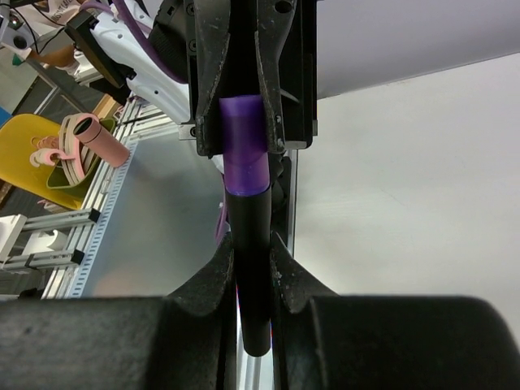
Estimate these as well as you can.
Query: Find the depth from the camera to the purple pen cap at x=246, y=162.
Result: 99 millimetres
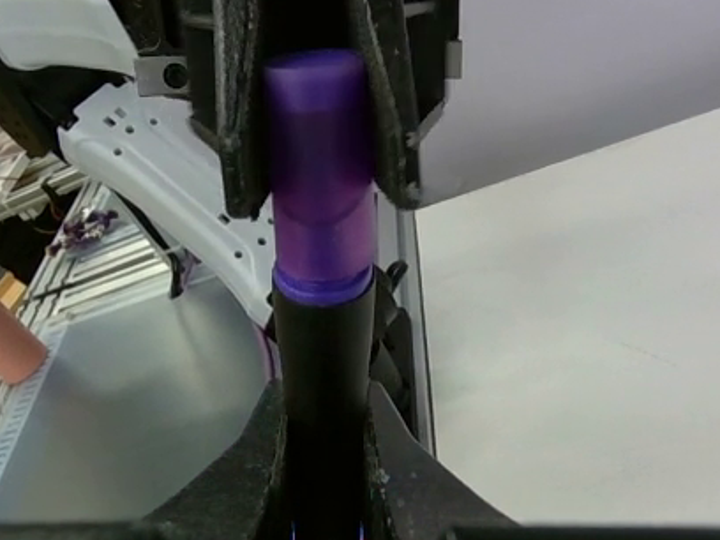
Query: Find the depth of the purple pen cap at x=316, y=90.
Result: 85 millimetres
